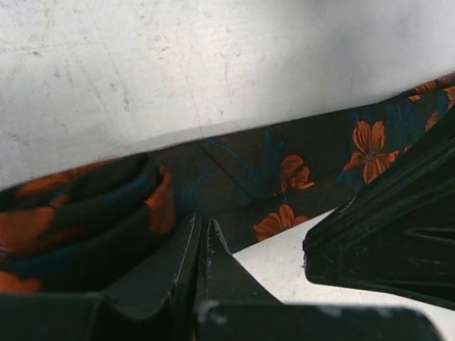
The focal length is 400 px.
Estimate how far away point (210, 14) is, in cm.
16.5
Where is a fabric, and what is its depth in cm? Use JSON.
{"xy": [67, 231], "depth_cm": 12.8}
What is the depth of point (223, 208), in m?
0.172
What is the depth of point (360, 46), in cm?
23.7
